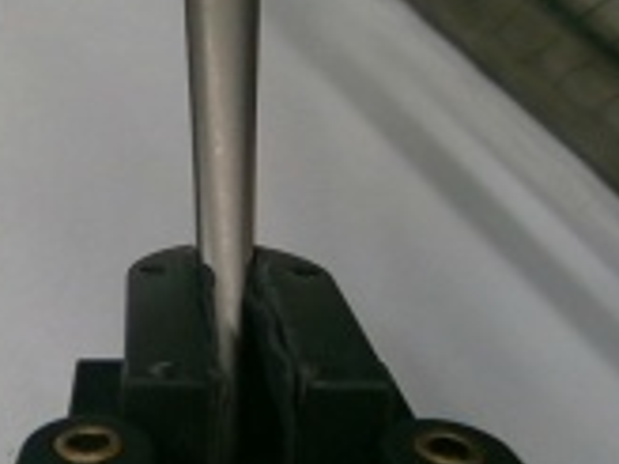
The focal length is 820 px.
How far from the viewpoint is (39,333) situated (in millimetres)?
171

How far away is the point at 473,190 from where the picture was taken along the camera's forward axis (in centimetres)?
20.0

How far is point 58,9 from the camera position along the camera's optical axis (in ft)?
0.68

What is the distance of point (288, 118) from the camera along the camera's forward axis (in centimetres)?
20.2

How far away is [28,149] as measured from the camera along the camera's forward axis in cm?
19.0

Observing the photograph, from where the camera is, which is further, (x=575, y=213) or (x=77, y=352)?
(x=575, y=213)

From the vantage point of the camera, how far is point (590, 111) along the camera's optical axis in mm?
194

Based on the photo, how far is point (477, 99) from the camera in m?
0.21

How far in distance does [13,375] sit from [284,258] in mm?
93

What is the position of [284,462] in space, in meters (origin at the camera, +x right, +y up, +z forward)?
(-0.002, -0.022, 0.078)

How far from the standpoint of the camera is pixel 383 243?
19.1cm

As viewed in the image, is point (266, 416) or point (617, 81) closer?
point (266, 416)

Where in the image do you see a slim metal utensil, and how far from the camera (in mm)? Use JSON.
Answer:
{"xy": [217, 9], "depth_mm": 93}

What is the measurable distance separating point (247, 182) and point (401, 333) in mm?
93

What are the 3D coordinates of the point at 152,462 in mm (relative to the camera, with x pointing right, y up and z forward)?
(-13, -19, 66)

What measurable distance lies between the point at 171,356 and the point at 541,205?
140mm

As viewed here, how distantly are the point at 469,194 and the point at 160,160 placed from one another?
0.07m

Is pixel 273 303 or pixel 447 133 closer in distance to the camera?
pixel 273 303
